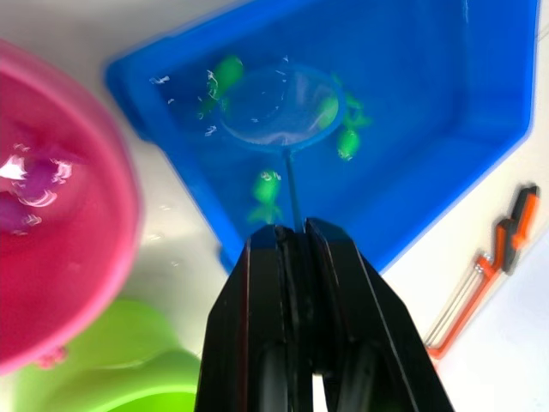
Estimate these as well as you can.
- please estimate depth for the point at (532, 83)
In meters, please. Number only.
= 0.276
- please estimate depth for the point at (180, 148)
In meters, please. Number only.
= 0.150
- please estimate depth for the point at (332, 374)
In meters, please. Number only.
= 0.064
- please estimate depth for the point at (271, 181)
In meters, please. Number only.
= 0.222
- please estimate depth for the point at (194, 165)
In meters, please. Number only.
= 0.156
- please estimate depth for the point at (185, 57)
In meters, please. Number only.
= 0.149
